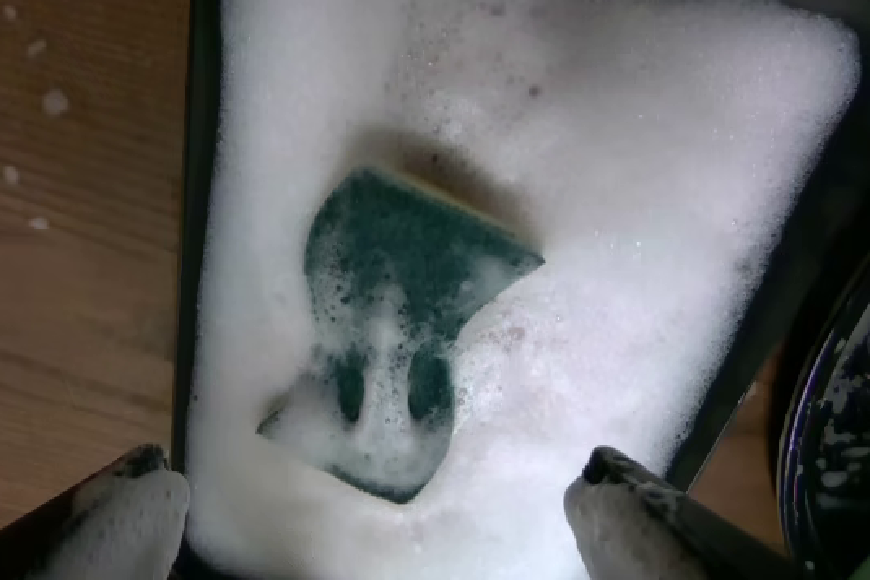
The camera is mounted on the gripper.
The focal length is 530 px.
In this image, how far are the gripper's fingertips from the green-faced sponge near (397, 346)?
9.5 cm
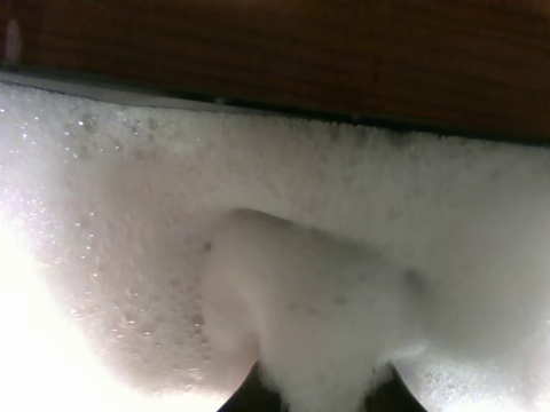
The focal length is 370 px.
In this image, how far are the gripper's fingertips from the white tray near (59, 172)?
7.3 cm
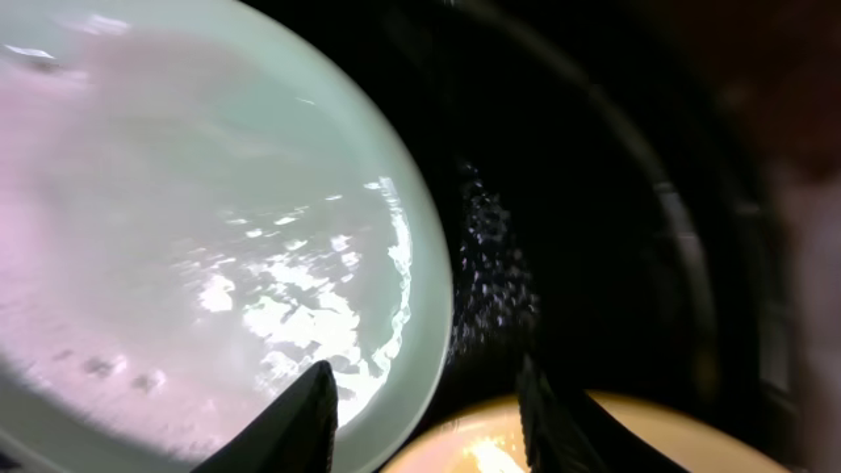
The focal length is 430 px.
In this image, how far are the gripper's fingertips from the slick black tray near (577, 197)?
9.3 cm
